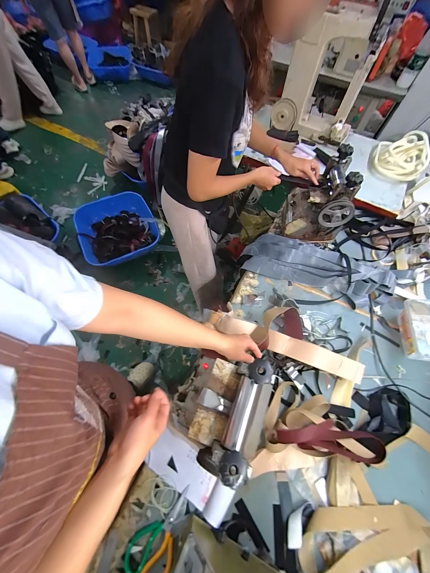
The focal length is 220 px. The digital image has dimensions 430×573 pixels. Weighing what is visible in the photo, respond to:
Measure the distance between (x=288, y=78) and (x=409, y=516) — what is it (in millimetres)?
1453

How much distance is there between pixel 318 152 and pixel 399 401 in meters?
1.035

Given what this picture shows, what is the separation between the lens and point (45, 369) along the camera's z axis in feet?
0.744

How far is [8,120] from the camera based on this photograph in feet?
5.409

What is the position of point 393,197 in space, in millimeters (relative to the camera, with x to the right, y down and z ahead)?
(746, -370, 906)

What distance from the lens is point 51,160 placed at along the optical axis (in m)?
1.708

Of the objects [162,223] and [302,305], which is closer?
[302,305]

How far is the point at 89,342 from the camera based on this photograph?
125.2cm

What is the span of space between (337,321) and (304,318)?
0.358ft

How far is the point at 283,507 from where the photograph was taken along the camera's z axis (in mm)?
521

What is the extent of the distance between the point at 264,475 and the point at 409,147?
134.4 centimetres

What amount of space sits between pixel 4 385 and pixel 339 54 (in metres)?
1.964

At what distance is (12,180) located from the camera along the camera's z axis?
5.220 ft

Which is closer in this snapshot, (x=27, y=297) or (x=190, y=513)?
(x=27, y=297)

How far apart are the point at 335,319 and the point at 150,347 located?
39.67 inches

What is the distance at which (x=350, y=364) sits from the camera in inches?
22.95

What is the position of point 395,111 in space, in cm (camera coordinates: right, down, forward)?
(109.7, -106.6, 132.3)

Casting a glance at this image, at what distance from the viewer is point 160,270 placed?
5.091 ft

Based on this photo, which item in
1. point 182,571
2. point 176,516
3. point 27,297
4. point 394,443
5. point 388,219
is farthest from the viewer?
point 388,219

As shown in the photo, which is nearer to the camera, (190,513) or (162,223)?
(190,513)

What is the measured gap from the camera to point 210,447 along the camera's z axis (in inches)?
16.65

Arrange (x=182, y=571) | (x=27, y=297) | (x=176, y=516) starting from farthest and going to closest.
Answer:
(x=176, y=516), (x=182, y=571), (x=27, y=297)

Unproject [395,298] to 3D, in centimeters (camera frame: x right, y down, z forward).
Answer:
(63.3, 4.3, 76.1)
